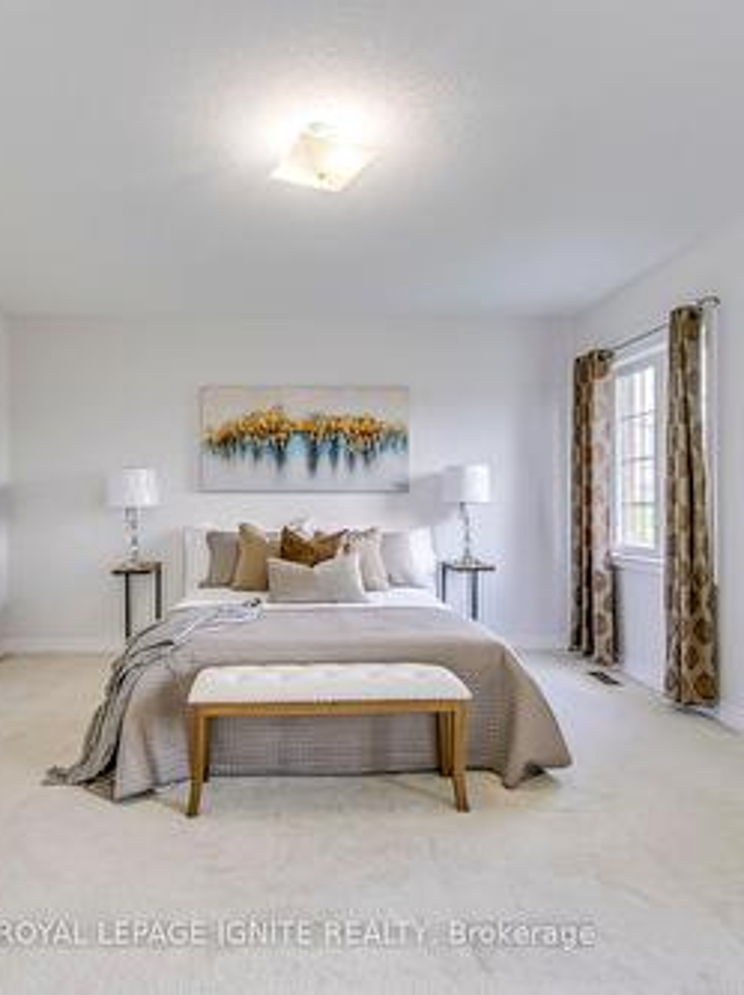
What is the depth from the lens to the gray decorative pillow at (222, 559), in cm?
470.3
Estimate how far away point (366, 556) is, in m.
4.508
